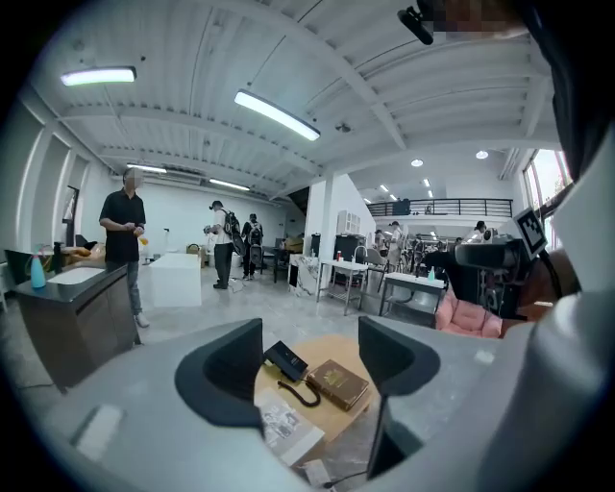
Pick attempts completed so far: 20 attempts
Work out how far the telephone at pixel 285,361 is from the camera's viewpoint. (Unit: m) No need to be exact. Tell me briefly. Roughly 0.6 m.
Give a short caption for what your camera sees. Wrist view of a busy white-walled workshop
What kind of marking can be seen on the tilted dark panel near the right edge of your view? It has a blocky black-and-white square pattern, like a fiducial marker.
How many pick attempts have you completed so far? I have completed 20 pick attempts so far.
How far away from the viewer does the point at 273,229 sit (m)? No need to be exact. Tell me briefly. Depth: 5.6 m.
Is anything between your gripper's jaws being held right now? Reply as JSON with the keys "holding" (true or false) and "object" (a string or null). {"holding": false, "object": null}
